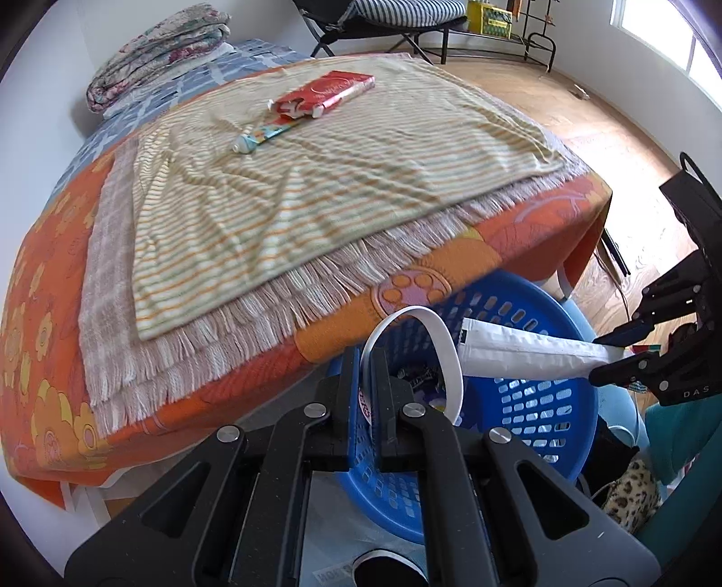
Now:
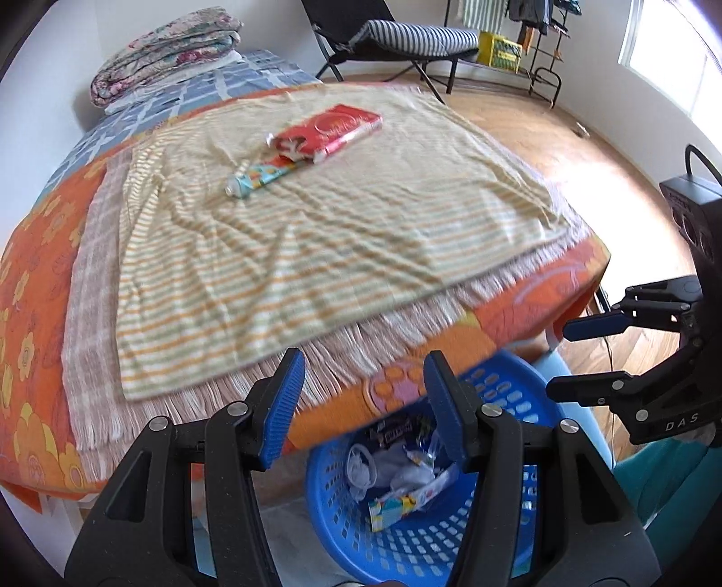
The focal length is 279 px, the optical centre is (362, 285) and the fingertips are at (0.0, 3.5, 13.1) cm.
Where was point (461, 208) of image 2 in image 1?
[455, 143]
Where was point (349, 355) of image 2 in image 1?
[356, 267]
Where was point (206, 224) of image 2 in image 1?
[216, 177]
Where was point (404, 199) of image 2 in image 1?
[399, 139]
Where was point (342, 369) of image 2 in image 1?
[350, 280]
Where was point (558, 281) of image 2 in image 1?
[558, 206]
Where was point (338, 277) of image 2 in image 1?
[342, 202]
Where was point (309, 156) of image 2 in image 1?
[308, 112]
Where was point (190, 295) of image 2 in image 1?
[204, 235]
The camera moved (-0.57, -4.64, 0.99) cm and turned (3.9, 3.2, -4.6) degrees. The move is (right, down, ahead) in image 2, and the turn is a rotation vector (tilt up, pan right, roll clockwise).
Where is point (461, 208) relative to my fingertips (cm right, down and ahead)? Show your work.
Match in image 1: (455, 143)
Lens distortion: too large to triangulate
Depth by eye: about 26.3 cm
Right of the camera: about 10.0 cm
Down from the camera: about -7.8 cm
From the fingertips = (right, down, depth) - fingertips = (10.0, -7.8, 26.3) - (0.0, 3.5, 13.1) = (10.0, -11.3, 13.2) cm
Would the fingertips close on that exact spot? no
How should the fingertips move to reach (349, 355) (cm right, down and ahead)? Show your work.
Match in image 1: (356, 267)
Lens distortion: small
Without the rotation = (356, 267) rotated by (-3.9, -3.2, 4.6) degrees = (341, 285)
Disparity in y = 285 - 355 = -70 px
Pixels from centre = 285 - 285 = 0 px
Depth = (focal length * move down - pixels from centre * move ahead) / disparity = (279 * (-4.64) - 0 * 0.99) / (-70) = (-1294.56 - 0) / (-70) = -1294.56 / (-70) = 18.5 cm
Right of the camera = (x - centre x) * depth / focal length = (349 - 362) * 18.5 / 279 = -0.9 cm
Down from the camera = (y - centre y) * depth / focal length = (355 - 285) * 18.5 / 279 = 4.6 cm
From the fingertips = (right, down, depth) - fingertips = (-0.9, 4.6, 18.5) - (0.0, 3.5, 13.1) = (-0.9, 1.1, 5.4) cm
Would the fingertips close on that exact spot? no
